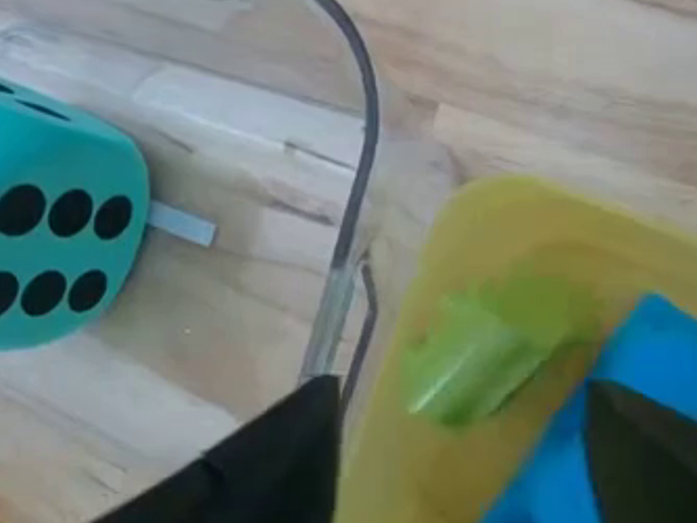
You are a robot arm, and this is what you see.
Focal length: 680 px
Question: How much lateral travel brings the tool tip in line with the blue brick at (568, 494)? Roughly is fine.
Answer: right 3 cm

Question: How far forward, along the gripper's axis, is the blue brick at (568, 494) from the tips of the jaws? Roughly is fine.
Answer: ~3 cm

